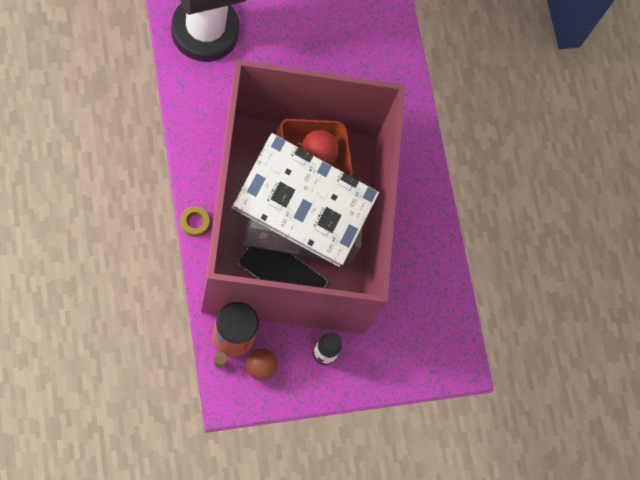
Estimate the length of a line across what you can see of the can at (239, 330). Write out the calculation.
Actual size ~ 7.3 cm
Edge pixels: (215, 322), (255, 336)
Size in the image = sqrt((255 - 215)**2 + (336 - 322)**2) = 42 px
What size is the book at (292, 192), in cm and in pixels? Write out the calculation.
Actual size ~ 21.3 cm
Edge pixels: (251, 170), (359, 229)
Size in the image = sqrt((359 - 251)**2 + (229 - 170)**2) = 123 px
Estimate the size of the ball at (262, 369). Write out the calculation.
Actual size ~ 5.4 cm
Edge pixels: (262, 349), (262, 380)
Size in the image = 380 - 349 = 31 px
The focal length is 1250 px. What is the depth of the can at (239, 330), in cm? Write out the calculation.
Depth = focal length * actual size / size in the image = 1250 * 7.3 / 42 = 217.3 cm
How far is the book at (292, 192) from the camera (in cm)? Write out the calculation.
Depth = focal length * actual size / size in the image = 1250 * 21.3 / 123 = 216.5 cm
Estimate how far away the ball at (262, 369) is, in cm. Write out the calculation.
Depth = focal length * actual size / size in the image = 1250 * 5.4 / 31 = 217.7 cm
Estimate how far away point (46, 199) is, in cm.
306.8
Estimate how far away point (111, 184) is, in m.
3.104
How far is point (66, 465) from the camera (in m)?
2.875
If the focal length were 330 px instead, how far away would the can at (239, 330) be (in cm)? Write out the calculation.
Depth = focal length * actual size / size in the image = 330 * 7.3 / 42 = 57.4 cm
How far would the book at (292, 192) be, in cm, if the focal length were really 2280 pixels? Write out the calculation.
Depth = focal length * actual size / size in the image = 2280 * 21.3 / 123 = 394.8 cm
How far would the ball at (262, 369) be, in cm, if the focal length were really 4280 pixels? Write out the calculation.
Depth = focal length * actual size / size in the image = 4280 * 5.4 / 31 = 745.5 cm
